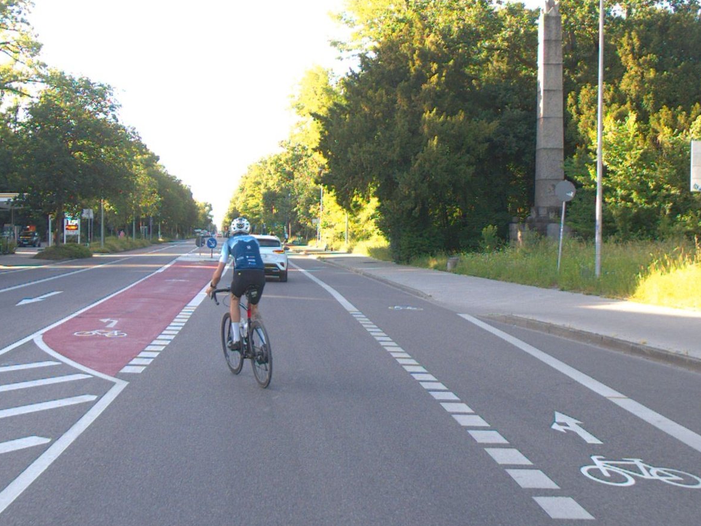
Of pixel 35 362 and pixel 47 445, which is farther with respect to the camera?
pixel 35 362

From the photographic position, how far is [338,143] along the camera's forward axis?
4620 centimetres

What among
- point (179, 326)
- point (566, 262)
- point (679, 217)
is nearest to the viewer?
point (179, 326)

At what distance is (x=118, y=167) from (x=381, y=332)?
154 feet

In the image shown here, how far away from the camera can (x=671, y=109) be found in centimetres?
4358

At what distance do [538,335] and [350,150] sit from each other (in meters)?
28.8

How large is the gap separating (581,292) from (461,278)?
817 centimetres

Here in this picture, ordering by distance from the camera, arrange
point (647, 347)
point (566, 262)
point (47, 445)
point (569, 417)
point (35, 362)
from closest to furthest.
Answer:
point (47, 445)
point (569, 417)
point (35, 362)
point (647, 347)
point (566, 262)

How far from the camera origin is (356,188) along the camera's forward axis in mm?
46392

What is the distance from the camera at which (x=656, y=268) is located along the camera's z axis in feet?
78.6

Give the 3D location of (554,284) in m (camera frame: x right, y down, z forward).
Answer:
(5.95, 0.61, 28.81)

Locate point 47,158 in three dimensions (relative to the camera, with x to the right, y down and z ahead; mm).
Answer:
(-18334, -6003, 57577)

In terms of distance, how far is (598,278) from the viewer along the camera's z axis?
26149mm

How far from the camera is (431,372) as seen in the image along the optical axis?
11.6 meters

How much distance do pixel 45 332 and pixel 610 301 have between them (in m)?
13.6

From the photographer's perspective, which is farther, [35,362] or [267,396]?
[35,362]

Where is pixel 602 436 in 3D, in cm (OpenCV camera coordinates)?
(205, 134, 806)

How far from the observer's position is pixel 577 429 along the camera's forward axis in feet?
27.5

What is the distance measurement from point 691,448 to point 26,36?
65635 millimetres

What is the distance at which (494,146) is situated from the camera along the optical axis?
160 ft

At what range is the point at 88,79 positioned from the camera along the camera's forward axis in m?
60.4

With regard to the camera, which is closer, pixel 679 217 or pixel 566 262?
pixel 566 262

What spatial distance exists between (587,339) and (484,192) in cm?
3317
